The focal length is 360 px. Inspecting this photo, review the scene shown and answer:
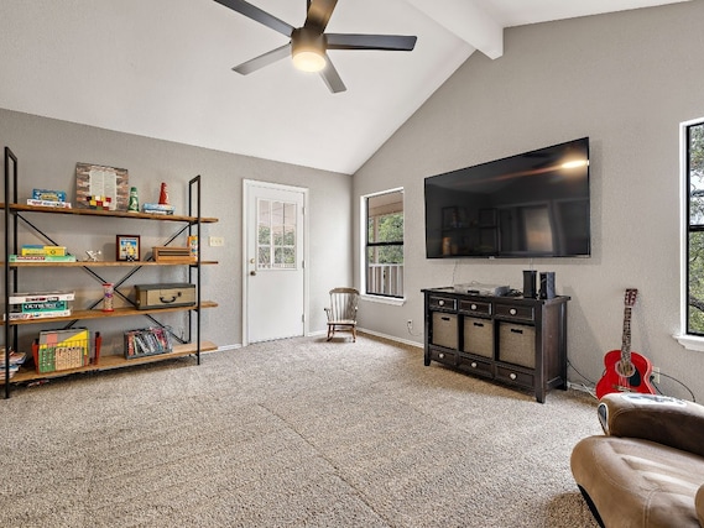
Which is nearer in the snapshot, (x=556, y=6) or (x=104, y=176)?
(x=556, y=6)

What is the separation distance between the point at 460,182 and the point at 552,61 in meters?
1.26

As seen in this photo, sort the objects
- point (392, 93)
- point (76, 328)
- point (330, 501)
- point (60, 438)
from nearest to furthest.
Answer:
point (330, 501) < point (60, 438) < point (76, 328) < point (392, 93)

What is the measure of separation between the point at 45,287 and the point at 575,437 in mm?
4508

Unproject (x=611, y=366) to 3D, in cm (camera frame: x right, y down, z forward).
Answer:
(191, 76, 261)

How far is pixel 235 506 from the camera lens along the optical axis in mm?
1601

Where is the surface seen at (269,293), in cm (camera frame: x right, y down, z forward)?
(-109, 39, 469)

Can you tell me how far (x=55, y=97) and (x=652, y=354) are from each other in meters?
5.32

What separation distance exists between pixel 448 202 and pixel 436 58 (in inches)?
59.1

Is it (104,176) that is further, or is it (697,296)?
(104,176)

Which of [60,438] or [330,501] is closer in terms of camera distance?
[330,501]

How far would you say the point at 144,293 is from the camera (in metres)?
3.45

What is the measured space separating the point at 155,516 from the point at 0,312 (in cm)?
290

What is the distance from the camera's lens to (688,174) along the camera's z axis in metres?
2.47

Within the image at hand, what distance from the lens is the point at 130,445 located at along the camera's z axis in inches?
83.9

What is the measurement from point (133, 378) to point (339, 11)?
12.4 feet

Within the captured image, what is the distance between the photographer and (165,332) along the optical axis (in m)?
3.72

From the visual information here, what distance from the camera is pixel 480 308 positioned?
3.17 m

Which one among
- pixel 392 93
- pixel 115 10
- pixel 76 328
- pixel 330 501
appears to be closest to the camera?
pixel 330 501

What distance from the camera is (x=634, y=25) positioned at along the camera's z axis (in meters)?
2.64

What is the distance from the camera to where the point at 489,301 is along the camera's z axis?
309 cm

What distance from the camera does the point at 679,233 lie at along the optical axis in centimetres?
245

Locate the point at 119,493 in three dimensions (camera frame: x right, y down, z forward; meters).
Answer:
(-1.10, 1.09, 1.69)
